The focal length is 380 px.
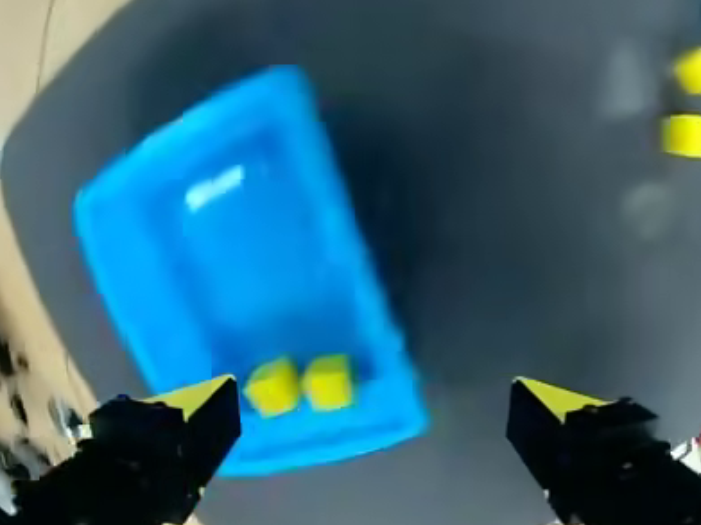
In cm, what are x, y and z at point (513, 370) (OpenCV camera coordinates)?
(13.2, 8.9, 28.0)

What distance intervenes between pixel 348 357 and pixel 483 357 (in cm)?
10.6

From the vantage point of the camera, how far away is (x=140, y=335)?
0.23 metres

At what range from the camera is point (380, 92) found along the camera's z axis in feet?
0.77

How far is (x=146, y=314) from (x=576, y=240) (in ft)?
1.07

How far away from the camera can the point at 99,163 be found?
0.884 feet

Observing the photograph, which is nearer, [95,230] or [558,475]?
[558,475]

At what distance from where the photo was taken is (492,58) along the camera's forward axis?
221 millimetres

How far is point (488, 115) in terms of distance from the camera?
0.23 metres

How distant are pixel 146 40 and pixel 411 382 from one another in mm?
327

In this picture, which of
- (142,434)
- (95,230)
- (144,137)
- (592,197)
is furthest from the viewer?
(144,137)

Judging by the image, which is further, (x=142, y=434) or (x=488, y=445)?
(x=488, y=445)

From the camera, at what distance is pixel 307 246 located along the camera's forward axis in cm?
27.1

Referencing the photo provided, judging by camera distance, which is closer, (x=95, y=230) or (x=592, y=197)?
(x=95, y=230)

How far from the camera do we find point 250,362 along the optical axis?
11.81 inches

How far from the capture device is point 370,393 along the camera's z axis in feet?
0.94

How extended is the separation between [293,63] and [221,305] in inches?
7.53

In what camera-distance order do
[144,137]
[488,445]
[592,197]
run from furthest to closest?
[488,445] > [144,137] > [592,197]

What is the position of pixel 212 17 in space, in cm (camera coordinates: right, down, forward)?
(-10.8, -18.4, 22.9)

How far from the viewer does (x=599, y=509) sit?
49mm

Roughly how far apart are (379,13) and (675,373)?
0.43m

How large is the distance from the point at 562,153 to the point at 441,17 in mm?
130

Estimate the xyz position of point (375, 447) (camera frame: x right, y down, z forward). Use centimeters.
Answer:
(1.5, 12.2, 22.8)
